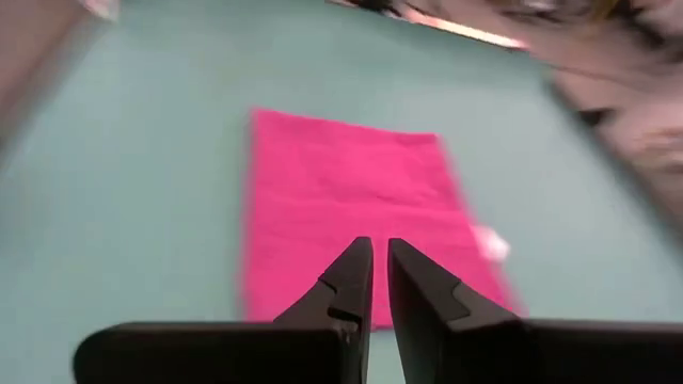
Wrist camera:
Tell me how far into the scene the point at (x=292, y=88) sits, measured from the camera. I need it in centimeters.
roughly 42.5 centimeters
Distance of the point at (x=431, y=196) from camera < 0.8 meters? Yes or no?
yes
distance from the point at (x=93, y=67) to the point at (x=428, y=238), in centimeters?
roughly 37.4 centimeters
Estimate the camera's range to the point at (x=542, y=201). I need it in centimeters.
roughly 43.7 centimeters
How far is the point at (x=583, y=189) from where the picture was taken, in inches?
roughly 19.0 inches
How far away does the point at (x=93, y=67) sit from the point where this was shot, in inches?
roughly 13.5 inches
